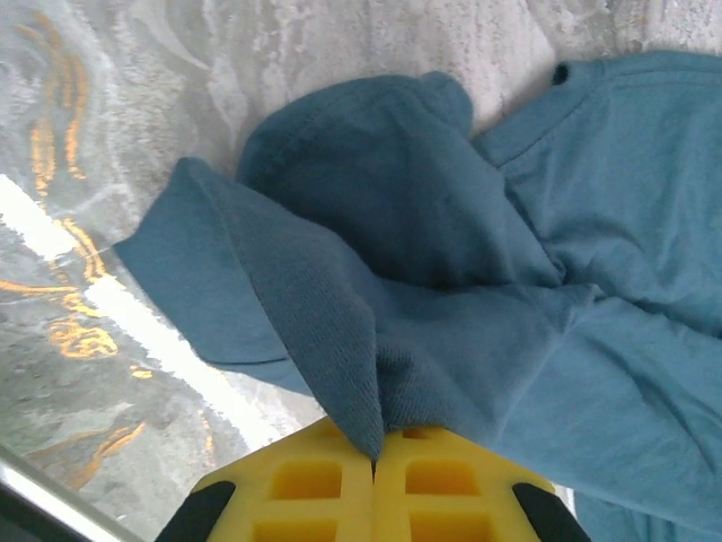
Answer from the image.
> Say the depth of point (602, 357). A rough figure will do.
Depth: 246 millimetres.
> What is the depth value of point (366, 120)? A rough figure will do.
Around 167 millimetres.
> For my depth test, please say which of point (209, 177) and point (289, 203) is the farther object.
point (289, 203)
> Pick the nearer of point (416, 382) and point (474, 247).
point (416, 382)
> Distance between point (366, 120) and point (289, 203) please
A rough figure will do.
Around 44 millimetres, point to point.
> Would point (596, 96) be more than 100 millimetres from the camera in this shot? Reply YES or NO.
YES
> Give me the direct distance from point (416, 382) to point (602, 357). A rough figure will do.
I'd say 202 millimetres.
